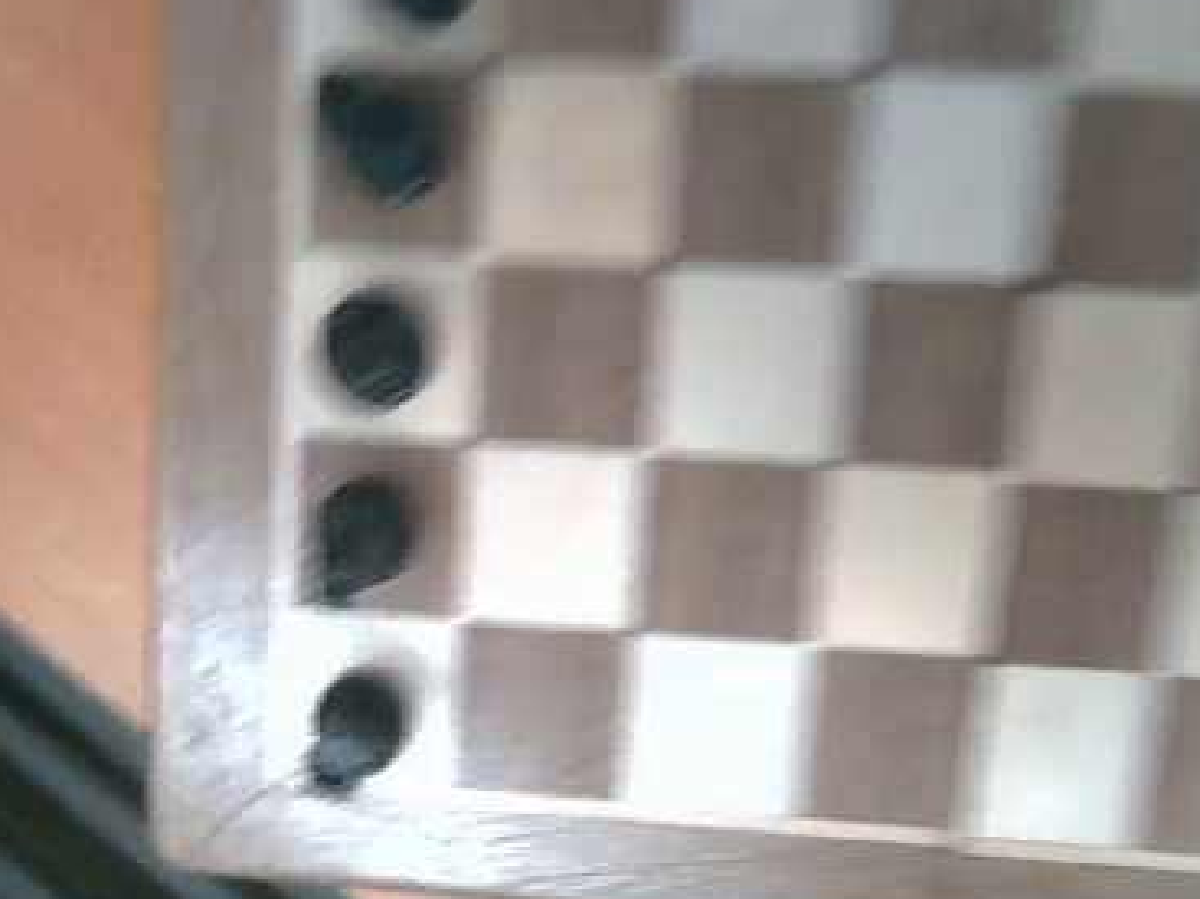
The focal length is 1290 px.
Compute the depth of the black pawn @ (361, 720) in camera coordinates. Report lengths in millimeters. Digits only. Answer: 226
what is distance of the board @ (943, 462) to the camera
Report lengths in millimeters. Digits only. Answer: 210
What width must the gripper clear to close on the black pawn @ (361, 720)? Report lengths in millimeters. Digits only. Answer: 15
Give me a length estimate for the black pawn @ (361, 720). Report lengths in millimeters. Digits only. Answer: 22
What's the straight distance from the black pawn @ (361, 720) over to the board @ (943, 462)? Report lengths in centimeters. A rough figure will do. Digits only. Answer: 11
